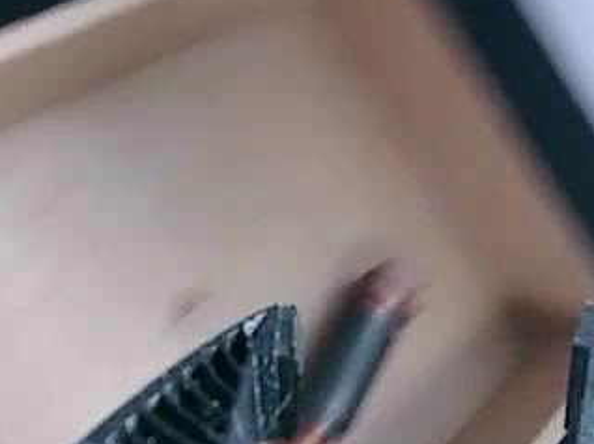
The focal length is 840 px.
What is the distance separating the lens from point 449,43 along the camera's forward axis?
0.801 feet

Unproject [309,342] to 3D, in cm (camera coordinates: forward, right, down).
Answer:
(22.9, 0.3, 3.3)

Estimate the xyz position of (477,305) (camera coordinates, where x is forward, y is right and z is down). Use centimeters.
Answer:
(25.1, 5.4, 2.5)

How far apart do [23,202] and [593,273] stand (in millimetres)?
167

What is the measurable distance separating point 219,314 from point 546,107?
0.468 feet

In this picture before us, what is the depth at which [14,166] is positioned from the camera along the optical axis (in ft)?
0.694

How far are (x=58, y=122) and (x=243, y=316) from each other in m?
0.068

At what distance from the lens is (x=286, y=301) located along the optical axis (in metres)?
0.229

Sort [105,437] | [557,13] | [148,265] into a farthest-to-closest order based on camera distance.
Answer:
[557,13] > [148,265] > [105,437]

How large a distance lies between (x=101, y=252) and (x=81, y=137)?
31 mm

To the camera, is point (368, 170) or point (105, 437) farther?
point (368, 170)

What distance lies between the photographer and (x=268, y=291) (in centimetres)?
22.8

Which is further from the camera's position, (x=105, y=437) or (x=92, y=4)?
(x=92, y=4)

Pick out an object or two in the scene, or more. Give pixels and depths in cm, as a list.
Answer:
- cardboard box (96,30): 19.2 cm

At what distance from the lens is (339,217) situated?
0.794 ft

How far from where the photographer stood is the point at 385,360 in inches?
9.25

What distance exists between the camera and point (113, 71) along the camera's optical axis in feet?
0.726

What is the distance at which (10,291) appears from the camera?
0.668 feet
